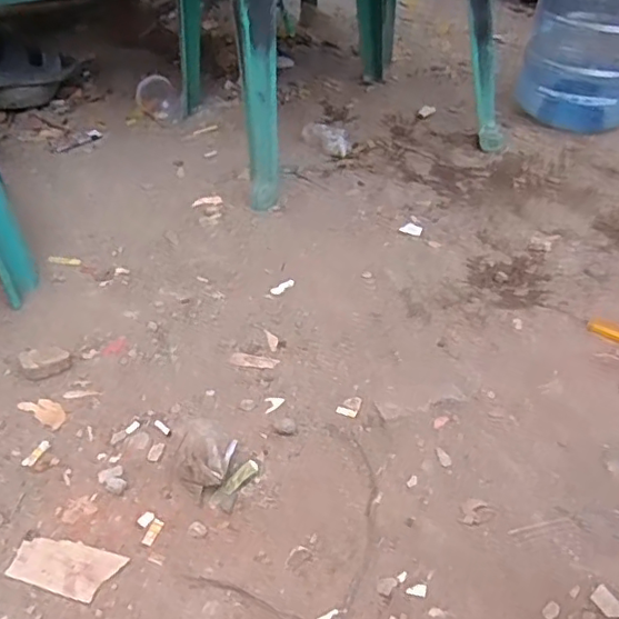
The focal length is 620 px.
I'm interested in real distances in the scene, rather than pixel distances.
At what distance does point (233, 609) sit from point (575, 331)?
0.554m

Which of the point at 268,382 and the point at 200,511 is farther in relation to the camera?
the point at 268,382

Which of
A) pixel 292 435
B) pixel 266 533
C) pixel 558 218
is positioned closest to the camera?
pixel 266 533

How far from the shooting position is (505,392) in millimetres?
744

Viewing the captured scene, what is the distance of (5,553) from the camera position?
605 mm

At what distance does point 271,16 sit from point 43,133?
2.192 feet

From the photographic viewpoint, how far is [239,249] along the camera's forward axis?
99.6cm

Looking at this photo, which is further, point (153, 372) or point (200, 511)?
point (153, 372)

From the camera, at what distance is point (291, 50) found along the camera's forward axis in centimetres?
171.0

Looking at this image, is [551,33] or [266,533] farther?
[551,33]

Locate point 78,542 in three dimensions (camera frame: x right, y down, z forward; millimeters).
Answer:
(-231, 234, 613)

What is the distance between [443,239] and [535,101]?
1.510ft

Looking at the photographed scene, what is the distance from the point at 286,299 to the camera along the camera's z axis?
2.967 feet

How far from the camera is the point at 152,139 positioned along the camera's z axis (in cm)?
135.5

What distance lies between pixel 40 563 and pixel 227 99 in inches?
45.39

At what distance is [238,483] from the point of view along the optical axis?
661 mm

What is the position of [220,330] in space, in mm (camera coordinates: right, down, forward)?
(-121, 30, 851)

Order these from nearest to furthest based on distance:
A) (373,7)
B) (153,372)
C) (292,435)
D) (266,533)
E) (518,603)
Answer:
(518,603) → (266,533) → (292,435) → (153,372) → (373,7)

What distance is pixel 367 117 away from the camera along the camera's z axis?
1343 millimetres

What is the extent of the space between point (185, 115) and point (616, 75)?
0.880 m

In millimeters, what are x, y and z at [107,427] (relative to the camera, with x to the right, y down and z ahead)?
(-239, 140, 732)

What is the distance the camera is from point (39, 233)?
41.56 inches

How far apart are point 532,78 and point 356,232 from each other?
21.17 inches
